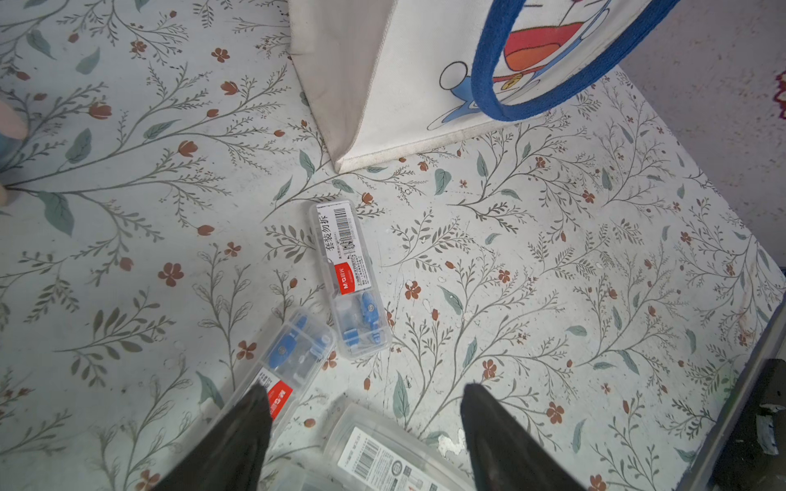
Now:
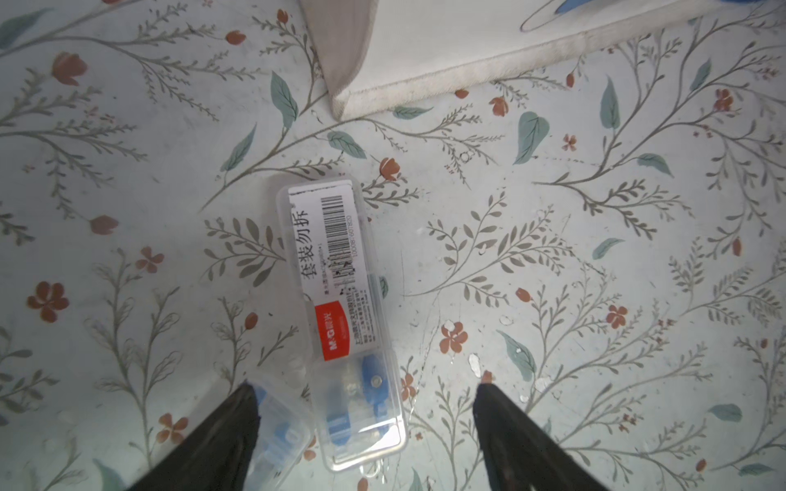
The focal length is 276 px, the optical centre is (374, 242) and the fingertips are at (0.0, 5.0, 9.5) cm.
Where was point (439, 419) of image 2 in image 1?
[409, 339]
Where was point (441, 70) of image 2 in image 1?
[390, 148]
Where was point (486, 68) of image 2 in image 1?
[413, 147]
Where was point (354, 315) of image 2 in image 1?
[356, 269]
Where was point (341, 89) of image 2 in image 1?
[340, 157]
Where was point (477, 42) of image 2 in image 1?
[407, 135]
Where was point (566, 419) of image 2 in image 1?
[485, 337]
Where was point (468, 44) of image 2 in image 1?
[403, 136]
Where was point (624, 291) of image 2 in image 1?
[506, 262]
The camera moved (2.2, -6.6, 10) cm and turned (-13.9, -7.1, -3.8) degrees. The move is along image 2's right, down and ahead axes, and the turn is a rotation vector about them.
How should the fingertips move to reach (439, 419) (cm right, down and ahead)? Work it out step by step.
Match in image 1: (409, 339)
Lens distortion: small
With the camera's turn undone = (409, 339) rotated by (13.9, 7.1, 3.8) degrees = (438, 273)
Shift in y = 273 - 419 = -146 px
Pixels from centre = 273 - 242 = 31 px
Depth = (focal length * move down - pixels from centre * move ahead) / shift = (276 * (-6.6) - 31 * 10) / (-146) = (-1821.6 - 310) / (-146) = -2131.6 / (-146) = 14.6 cm
Right of the camera: about 3.5 cm
Down from the camera: about 8.8 cm
Offset = (right, down, depth) - fingertips = (3.5, 8.8, 14.6) - (0.0, 5.0, 9.5) = (3.5, 3.8, 5.1) cm
Is that point where the fingertips would close? no
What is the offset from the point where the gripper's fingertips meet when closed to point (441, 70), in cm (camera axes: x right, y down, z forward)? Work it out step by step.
Match in image 1: (390, 148)
Lens distortion: small
With the camera's turn undone = (390, 148) rotated by (13.9, 7.1, 3.8) degrees = (439, 65)
Shift in y = 65 - 70 = -5 px, too small to triangulate
Estimated depth: about 14.3 cm
Right of the camera: about 3.5 cm
Down from the camera: about -8.3 cm
Offset = (right, down, depth) - fingertips = (3.5, -8.3, 14.3) - (0.0, 5.0, 9.5) = (3.5, -13.3, 4.8) cm
Is that point where the fingertips would close? no
